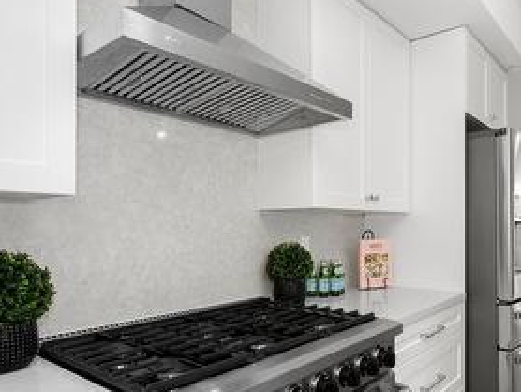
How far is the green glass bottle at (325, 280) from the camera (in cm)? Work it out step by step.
Edges: (324, 261), (323, 296)
Actual span ≈ 17.3 cm
Span in the image = sqrt((324 - 323)^2 + (296 - 261)^2) = 35 px
Focal length ≈ 450 px
Depth = focal length * actual span / span in the image = 450 * 17.3 / 35 = 222.4 cm
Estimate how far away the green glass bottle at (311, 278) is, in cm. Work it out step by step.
Edges: (313, 264), (313, 296)
Actual span ≈ 15.3 cm
Span in the image = 296 - 264 = 32 px
Depth = focal length * actual span / span in the image = 450 * 15.3 / 32 = 215.2 cm
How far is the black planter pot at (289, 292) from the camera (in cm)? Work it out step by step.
Edges: (272, 290), (306, 290)
Actual span ≈ 15.1 cm
Span in the image = 306 - 272 = 34 px
Depth = focal length * actual span / span in the image = 450 * 15.1 / 34 = 199.9 cm
